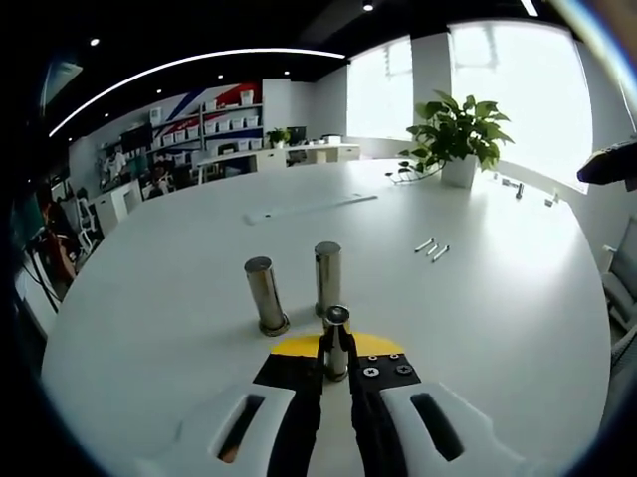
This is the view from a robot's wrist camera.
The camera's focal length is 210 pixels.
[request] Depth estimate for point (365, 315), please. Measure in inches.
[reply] Roughly 6.9 in from the viewpoint.
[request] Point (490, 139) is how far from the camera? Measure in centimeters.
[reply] Estimated at 50.1 cm.
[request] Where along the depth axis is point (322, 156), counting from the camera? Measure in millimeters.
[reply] Around 3290 mm.
